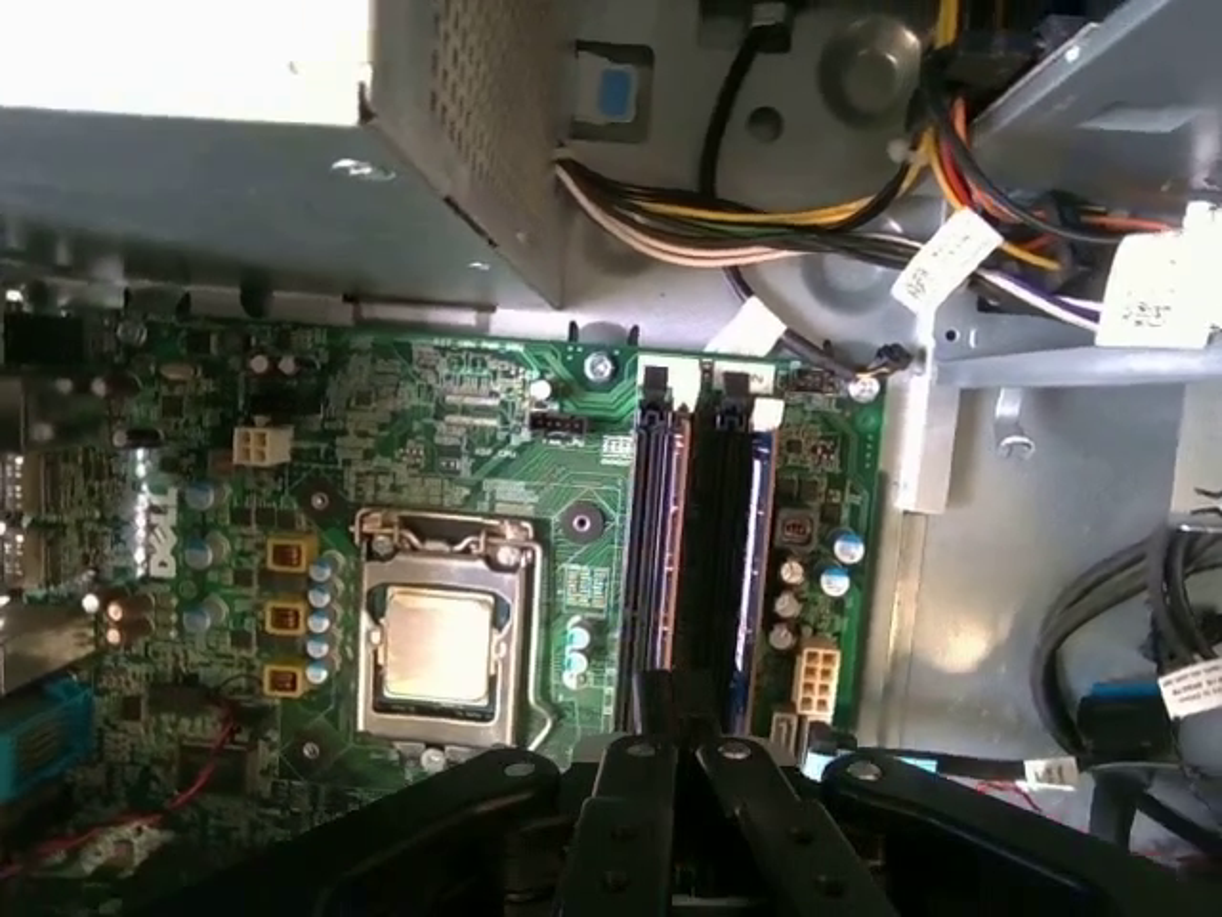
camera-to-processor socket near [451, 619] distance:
21.1 centimetres
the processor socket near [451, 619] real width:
5.1 centimetres
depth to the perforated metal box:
7.1 centimetres
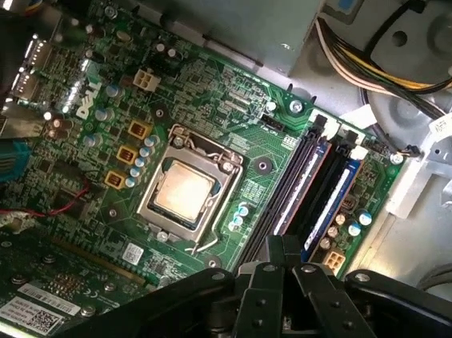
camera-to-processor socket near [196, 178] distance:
20.3 centimetres
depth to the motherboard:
20.4 centimetres
